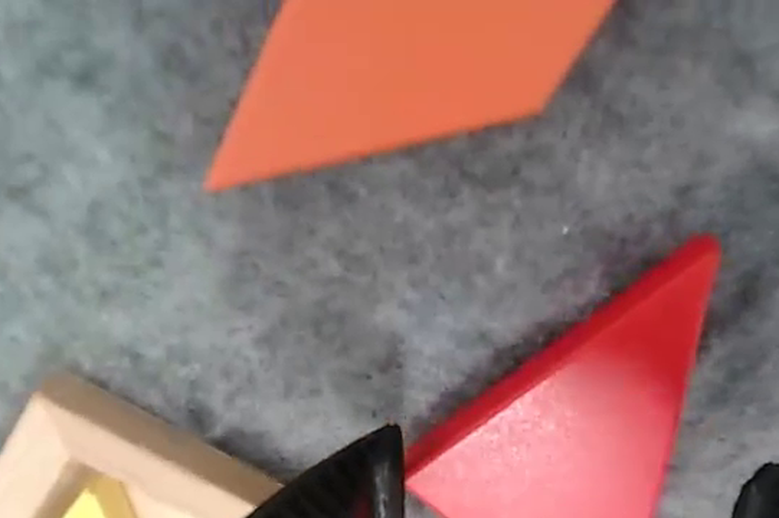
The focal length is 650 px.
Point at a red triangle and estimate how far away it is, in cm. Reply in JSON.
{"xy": [585, 452], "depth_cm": 12.1}
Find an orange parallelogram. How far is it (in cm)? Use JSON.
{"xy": [412, 65], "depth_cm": 8.7}
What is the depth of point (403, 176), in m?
0.105
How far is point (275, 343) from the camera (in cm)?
12.2
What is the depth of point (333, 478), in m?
0.107
